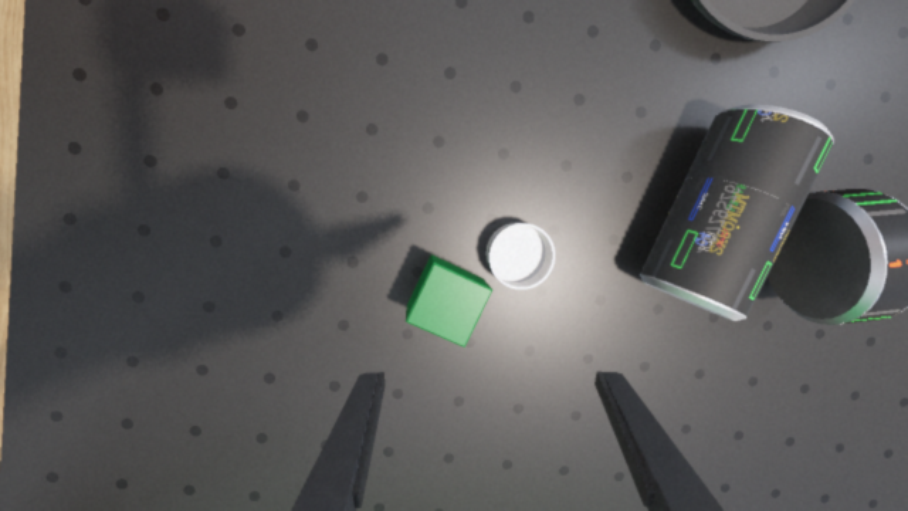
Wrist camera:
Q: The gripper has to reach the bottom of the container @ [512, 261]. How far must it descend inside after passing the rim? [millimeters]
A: 16 mm
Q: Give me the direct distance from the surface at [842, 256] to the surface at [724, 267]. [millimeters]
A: 74 mm
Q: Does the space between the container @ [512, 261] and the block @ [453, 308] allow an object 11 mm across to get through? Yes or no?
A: No
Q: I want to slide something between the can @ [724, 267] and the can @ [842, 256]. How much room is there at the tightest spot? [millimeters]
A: 7 mm
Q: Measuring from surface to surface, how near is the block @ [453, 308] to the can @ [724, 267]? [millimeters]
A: 102 mm
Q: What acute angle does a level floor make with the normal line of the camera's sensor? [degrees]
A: 81 degrees
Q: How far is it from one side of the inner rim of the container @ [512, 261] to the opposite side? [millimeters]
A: 41 mm
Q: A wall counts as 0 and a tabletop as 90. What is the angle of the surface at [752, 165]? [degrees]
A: 54 degrees
